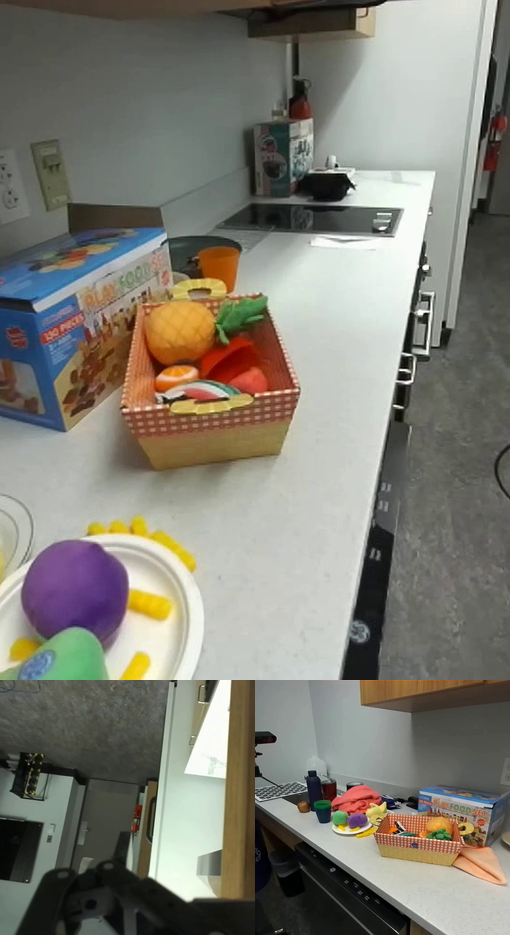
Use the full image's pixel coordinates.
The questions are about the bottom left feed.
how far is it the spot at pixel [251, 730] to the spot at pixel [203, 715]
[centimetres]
111.5 centimetres
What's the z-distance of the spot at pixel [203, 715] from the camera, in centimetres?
117.3 centimetres
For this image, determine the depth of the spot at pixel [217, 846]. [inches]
62.5 inches
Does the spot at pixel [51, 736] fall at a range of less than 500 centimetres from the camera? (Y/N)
Y
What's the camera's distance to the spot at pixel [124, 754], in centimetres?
383.0 centimetres
